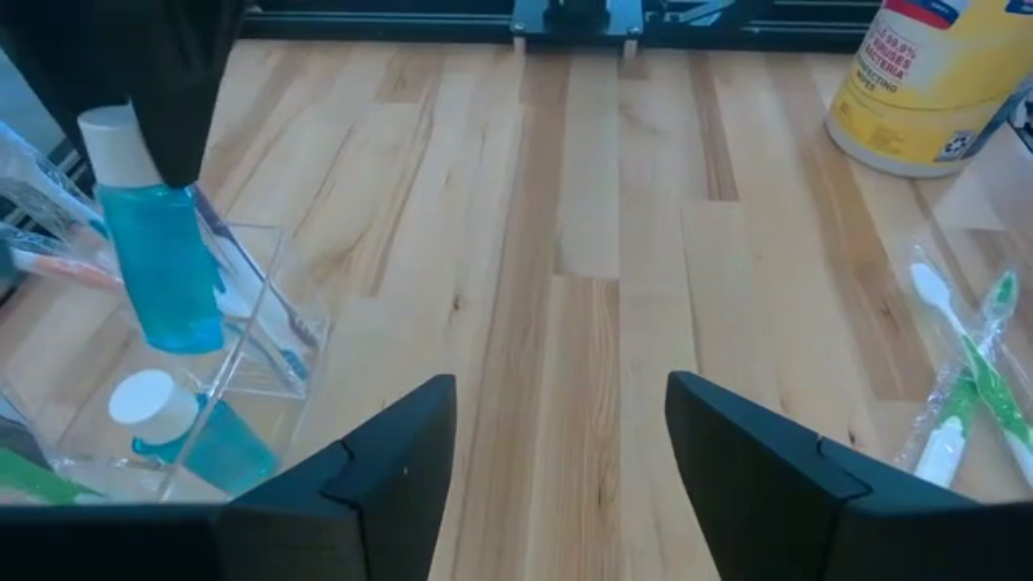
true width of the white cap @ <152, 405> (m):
0.030
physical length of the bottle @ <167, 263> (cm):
9.2
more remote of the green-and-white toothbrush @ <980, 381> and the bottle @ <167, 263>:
green-and-white toothbrush
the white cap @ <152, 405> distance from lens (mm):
192
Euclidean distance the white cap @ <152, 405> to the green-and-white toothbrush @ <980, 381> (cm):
39.3
